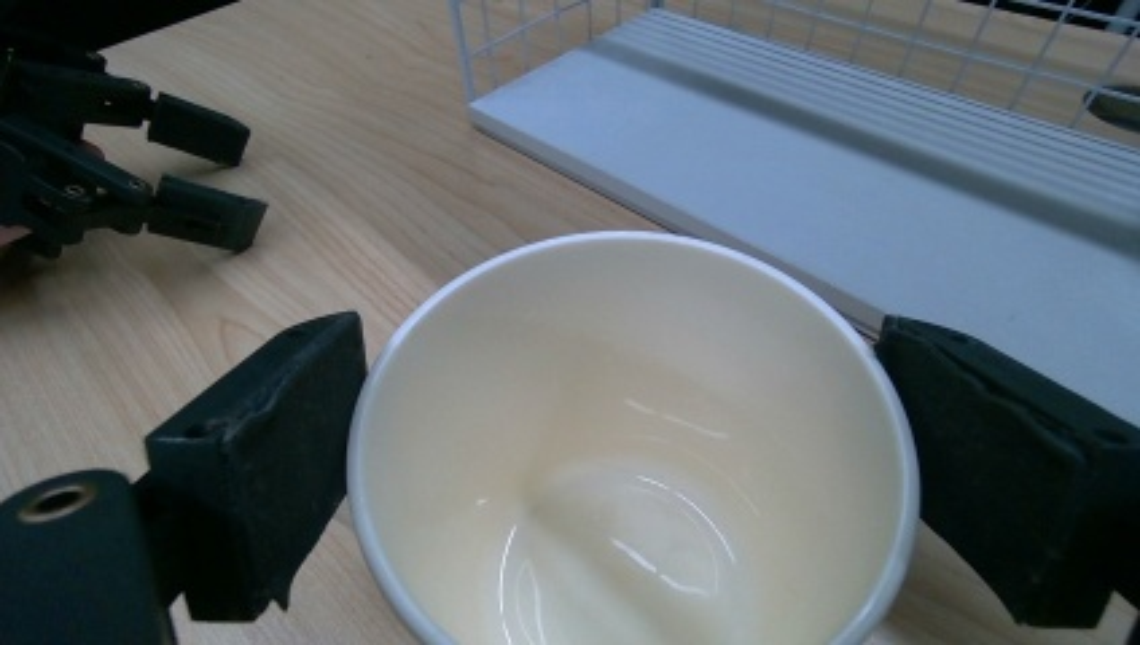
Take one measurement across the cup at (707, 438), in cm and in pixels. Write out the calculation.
Physical span ≈ 7.7 cm
Edge pixels: (350, 438), (910, 438)
Span in pixels = 910 - 350 = 560 px
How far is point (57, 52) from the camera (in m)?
0.247
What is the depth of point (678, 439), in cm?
12.3
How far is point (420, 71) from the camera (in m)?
0.364
